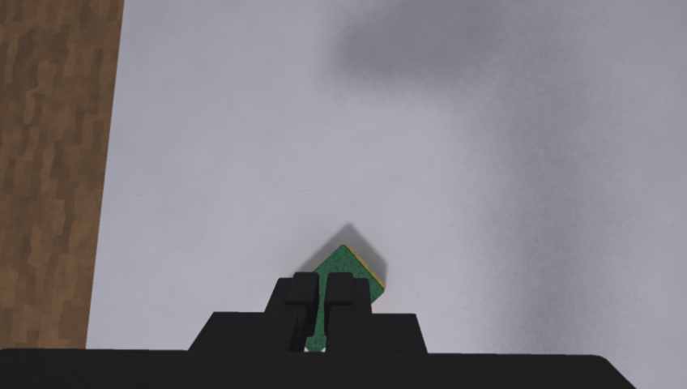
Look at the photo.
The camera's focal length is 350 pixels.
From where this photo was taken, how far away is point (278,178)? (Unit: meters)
0.405
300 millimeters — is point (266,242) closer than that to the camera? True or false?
False
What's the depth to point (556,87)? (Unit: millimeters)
370
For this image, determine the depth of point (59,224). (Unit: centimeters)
133.1
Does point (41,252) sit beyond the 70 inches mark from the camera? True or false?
False
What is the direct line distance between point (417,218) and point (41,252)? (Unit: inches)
61.2
